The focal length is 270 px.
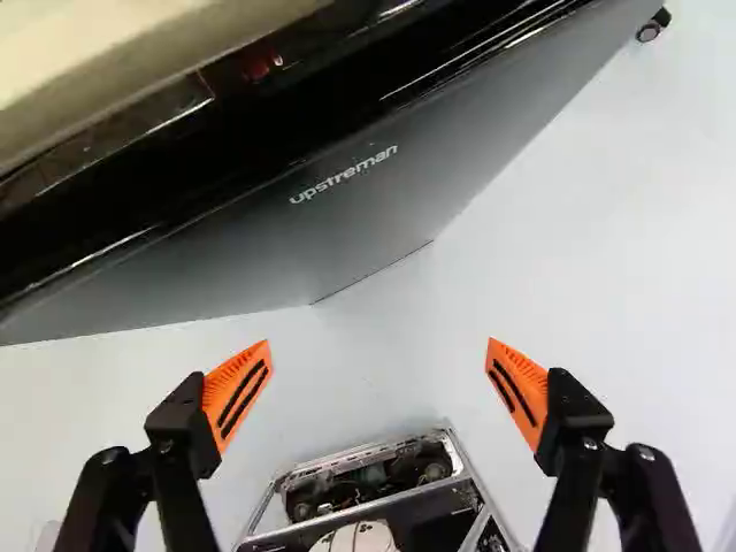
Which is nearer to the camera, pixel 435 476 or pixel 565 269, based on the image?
pixel 435 476

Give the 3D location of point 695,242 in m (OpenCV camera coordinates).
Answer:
(1.076, -0.157, 0.904)

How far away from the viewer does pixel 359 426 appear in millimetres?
869

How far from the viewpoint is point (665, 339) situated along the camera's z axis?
35.03 inches

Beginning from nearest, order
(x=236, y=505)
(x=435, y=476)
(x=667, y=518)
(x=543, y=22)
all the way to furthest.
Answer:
(x=667, y=518) → (x=543, y=22) → (x=435, y=476) → (x=236, y=505)

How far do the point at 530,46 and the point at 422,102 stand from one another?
6.4 centimetres

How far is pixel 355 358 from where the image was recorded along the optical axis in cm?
88.0

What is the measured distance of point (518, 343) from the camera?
0.89 meters

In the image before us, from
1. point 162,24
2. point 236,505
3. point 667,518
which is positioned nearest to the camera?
point 667,518

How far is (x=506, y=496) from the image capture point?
861mm

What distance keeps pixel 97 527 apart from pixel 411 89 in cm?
21.1

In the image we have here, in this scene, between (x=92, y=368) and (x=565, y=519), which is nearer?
(x=565, y=519)

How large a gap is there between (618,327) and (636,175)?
0.52 metres

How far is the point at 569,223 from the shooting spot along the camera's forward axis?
908 mm

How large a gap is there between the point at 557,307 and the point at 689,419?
23.11 inches

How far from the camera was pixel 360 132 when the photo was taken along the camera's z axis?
14.8 cm

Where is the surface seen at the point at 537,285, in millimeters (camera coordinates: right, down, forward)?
(519, -7, 899)

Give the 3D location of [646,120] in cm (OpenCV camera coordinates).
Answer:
(92.8, -58.3, 92.1)

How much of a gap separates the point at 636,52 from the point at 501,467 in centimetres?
151.0

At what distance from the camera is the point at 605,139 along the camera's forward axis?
0.92 metres

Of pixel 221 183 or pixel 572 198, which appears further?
pixel 572 198

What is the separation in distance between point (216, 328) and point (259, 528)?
1.857ft

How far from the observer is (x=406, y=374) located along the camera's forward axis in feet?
2.88
